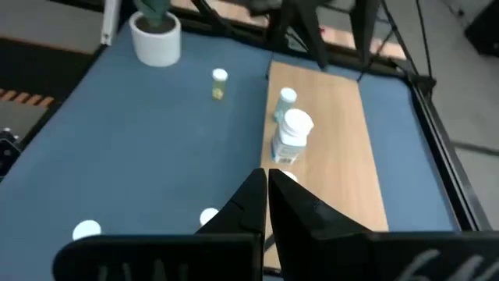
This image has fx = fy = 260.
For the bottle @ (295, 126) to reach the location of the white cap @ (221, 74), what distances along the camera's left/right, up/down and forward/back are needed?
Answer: 11.2 cm to the left / 10.2 cm up / 13.7 cm forward
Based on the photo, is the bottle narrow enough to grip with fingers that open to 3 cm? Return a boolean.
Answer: false
